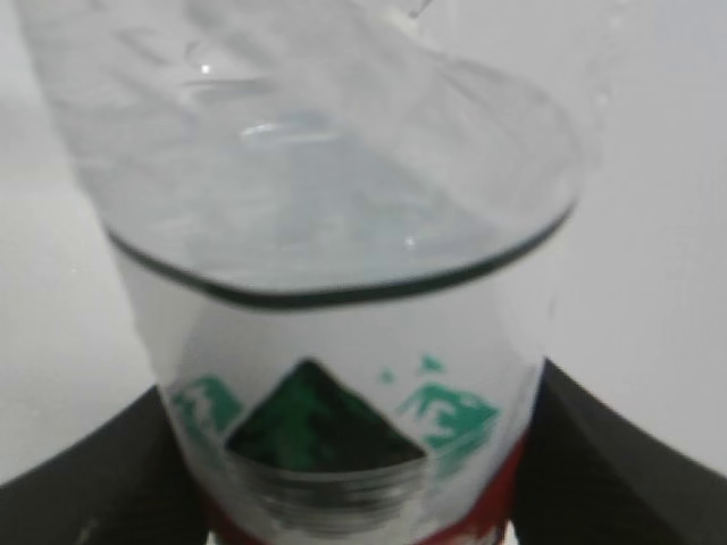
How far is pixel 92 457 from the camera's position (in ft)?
0.25

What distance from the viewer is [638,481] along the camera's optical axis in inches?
2.68

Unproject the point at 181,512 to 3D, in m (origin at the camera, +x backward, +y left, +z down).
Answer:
(-0.087, 0.029, 0.041)

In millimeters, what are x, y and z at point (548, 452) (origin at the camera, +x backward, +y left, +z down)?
(-88, -29, 32)

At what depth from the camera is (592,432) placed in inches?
3.17

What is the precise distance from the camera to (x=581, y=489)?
7.6 centimetres

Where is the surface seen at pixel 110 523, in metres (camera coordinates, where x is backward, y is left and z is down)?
(-0.062, 0.028, 0.030)

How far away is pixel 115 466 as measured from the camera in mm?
72

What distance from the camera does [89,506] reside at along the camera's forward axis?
0.208 feet

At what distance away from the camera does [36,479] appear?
0.07m

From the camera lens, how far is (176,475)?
85 mm

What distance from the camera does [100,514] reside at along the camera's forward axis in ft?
0.20
